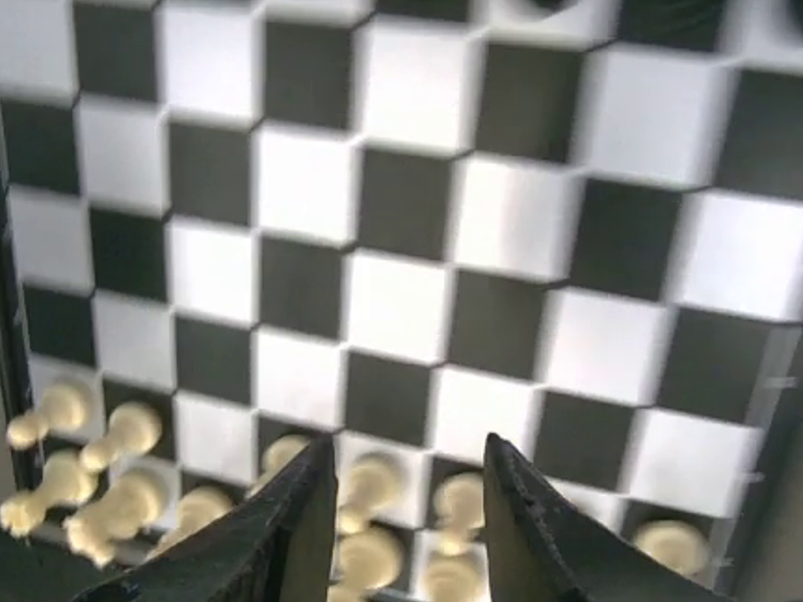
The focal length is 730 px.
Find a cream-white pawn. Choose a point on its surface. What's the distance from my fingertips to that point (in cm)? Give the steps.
Where the fingertips would meet: at (410, 454), depth ≈ 14.9 cm
Cream-white pawn: at (64, 409), depth ≈ 29.8 cm
Forward = object depth - fingertip depth = 29.8 - 14.9 = 14.9 cm
Right of the fingertips ≈ -14.7 cm
Down from the fingertips ≈ 0.2 cm
Total distance = sqrt(forward^2 + right^2 + down^2) = sqrt(14.9^2 + (-14.7)^2 + 0.2^2) = 20.9 cm
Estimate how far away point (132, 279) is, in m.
0.277
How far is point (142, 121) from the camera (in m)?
0.252
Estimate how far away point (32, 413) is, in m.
0.288
